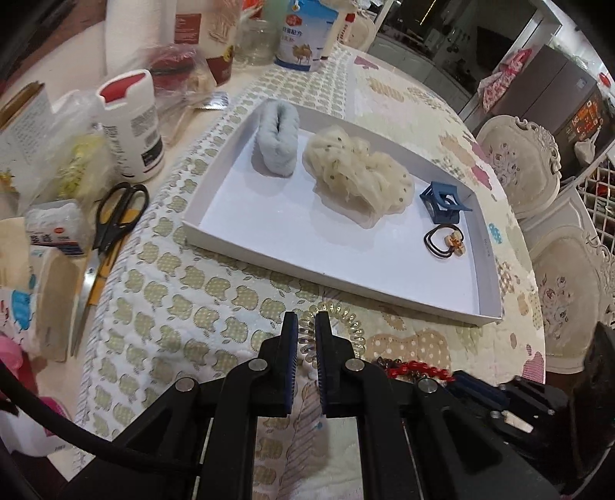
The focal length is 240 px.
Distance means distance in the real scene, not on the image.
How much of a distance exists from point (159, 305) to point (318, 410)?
143 mm

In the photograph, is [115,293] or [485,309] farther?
[485,309]

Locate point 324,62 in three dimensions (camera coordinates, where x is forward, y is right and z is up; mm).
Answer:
(441, 44, 489)

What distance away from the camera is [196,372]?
141 mm

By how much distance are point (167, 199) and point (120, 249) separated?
6.3cm

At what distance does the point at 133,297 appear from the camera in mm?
143

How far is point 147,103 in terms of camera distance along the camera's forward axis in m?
0.13

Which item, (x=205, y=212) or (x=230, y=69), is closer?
(x=205, y=212)

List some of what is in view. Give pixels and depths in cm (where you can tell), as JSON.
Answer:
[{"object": "cream mesh scrunchie", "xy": [358, 176]}, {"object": "clear spiral hair tie", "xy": [341, 328]}, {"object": "white bottle", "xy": [131, 126], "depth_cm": 13.2}, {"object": "blue fuzzy scrunchie", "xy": [277, 142], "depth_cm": 19.5}, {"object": "white tray", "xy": [346, 287], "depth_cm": 18.0}, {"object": "charm", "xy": [445, 240], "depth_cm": 26.0}]

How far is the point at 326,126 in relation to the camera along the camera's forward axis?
27.0 centimetres

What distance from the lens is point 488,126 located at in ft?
2.27

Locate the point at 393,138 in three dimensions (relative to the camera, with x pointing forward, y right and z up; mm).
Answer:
(341, 144, 200)

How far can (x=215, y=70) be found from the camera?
265 millimetres

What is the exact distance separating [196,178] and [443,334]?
0.977 ft

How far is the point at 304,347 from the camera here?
15.1 cm

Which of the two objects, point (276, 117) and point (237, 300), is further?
point (276, 117)

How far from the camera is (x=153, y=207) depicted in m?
0.18

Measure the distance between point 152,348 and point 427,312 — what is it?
240mm
